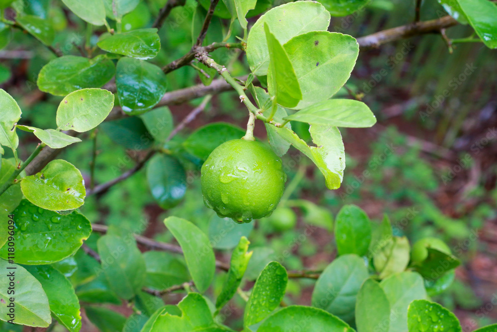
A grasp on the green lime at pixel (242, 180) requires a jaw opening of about two inches.
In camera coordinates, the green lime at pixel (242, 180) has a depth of eleven inches.
